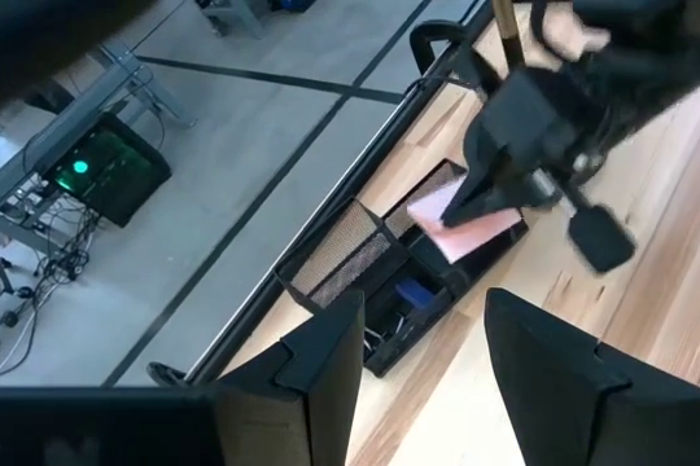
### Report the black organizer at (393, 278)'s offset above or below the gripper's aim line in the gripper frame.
12.4 cm down.

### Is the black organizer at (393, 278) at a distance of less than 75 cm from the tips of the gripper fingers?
Yes.

